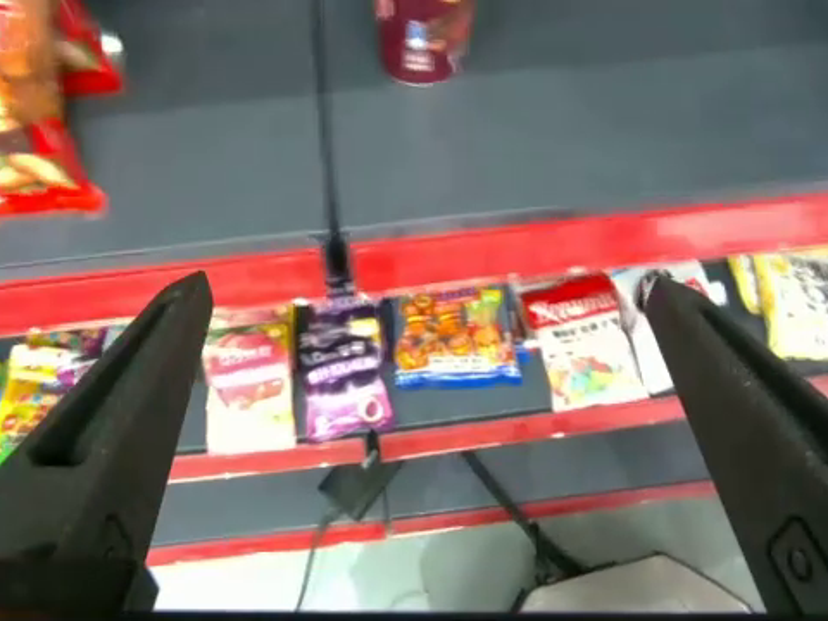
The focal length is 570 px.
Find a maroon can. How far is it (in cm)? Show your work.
Pixel: (423, 50)
Edges: (380, 42), (468, 42)
Span in the image = 468 − 380 = 88 px
True span ≈ 6.3 cm
Distance from the camera = focal length × true span ÷ span in the image = 570 × 6.3 ÷ 88 = 40.8 cm
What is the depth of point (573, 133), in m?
0.386
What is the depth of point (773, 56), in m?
0.417
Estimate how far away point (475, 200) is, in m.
0.358
